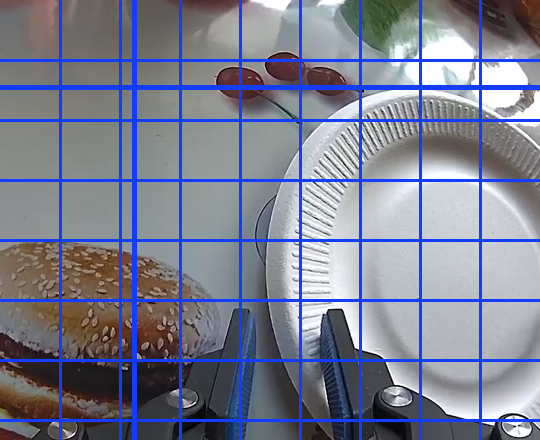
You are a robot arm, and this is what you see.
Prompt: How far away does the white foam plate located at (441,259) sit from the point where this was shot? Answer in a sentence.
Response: The camera's distance to the white foam plate located at (441,259) comes out to 15.3cm.

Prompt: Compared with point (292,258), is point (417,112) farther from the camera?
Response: yes

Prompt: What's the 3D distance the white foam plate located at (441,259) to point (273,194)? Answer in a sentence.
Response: The estimated distance from point (273,194) to the white foam plate located at (441,259) is 7.4cm.

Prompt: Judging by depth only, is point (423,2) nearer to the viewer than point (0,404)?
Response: no

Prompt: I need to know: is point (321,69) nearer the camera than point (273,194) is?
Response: no

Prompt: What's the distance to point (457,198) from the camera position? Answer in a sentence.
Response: The estimated depth of point (457,198) from the camera is 16.5cm.

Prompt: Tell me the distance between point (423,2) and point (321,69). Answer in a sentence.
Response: In the real scene, point (423,2) and point (321,69) are separated by 13.0cm, point to point.

